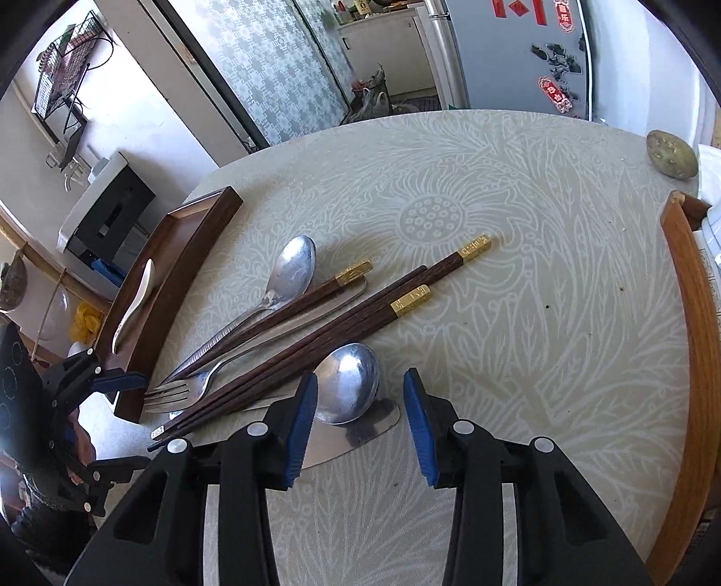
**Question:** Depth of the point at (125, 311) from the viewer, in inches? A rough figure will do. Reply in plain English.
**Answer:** Estimated at 11 inches.

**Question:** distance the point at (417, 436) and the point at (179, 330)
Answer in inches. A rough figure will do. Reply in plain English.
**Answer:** Best guess: 9 inches.

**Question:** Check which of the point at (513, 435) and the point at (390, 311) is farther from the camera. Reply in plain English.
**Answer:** That's the point at (390, 311).

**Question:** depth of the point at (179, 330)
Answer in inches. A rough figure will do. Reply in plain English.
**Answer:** That's 9 inches.

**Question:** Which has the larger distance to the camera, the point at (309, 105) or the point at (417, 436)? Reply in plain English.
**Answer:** The point at (309, 105) lies farther out.

